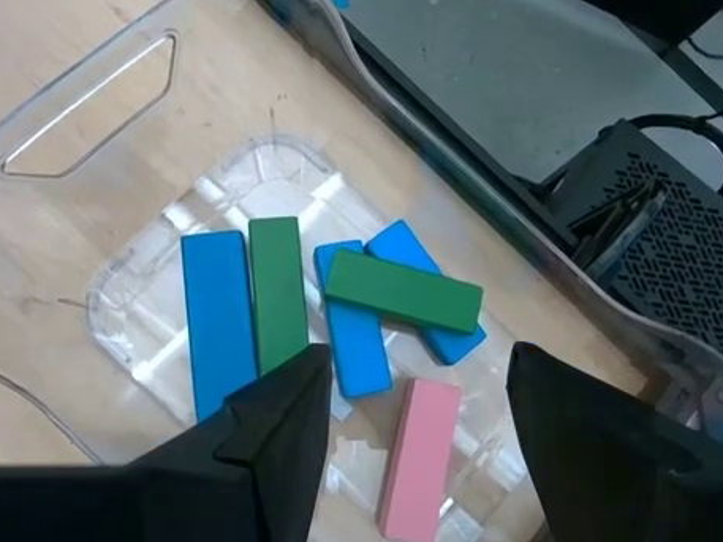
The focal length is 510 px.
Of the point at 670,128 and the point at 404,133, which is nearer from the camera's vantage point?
the point at 404,133

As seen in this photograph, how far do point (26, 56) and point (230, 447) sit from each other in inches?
11.69

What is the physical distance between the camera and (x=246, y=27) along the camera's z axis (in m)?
0.29

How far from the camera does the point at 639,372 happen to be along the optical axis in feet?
0.92

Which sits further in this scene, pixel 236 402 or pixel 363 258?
pixel 363 258

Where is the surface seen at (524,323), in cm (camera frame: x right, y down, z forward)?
(8.9, 2.9, 27.8)

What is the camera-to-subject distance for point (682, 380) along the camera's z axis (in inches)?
10.27

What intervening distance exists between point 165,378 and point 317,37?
0.20 meters

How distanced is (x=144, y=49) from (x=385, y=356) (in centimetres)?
21.0

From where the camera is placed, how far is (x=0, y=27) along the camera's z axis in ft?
0.90

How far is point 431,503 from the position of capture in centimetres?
23.9

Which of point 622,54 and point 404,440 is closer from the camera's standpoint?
point 404,440

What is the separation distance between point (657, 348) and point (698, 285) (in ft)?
1.34

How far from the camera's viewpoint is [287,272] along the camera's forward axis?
0.817ft

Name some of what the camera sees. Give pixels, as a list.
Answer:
- clear tray (45, 130)

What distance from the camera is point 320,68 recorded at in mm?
292

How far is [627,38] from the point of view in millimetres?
1304

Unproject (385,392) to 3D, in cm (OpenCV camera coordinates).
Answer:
(1.2, 6.2, 26.1)
